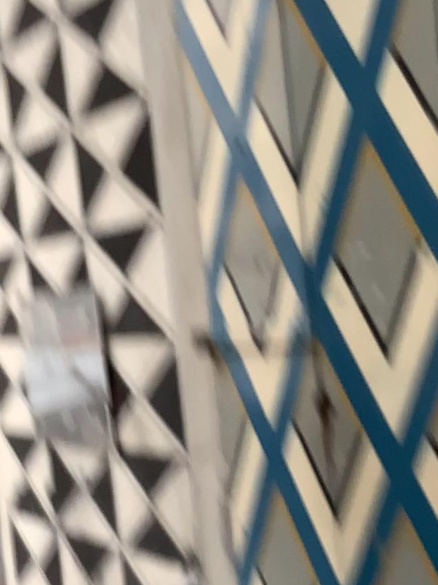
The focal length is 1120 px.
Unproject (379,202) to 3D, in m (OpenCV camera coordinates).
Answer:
(0.25, -0.14, 1.79)

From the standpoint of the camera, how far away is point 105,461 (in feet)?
9.20

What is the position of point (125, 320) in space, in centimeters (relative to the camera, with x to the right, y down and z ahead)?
(-22, 7, 261)

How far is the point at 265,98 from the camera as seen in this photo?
6.68 ft

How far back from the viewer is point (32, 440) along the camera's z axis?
10.2ft

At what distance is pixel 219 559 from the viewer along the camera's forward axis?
234 centimetres

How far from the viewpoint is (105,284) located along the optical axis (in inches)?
106

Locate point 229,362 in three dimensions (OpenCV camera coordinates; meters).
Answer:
(0.02, 0.14, 2.24)

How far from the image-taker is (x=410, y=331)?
1.76 meters

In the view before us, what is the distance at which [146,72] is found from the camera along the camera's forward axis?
95.6 inches

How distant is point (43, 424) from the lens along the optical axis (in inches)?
121

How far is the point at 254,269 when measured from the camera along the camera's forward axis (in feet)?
6.95
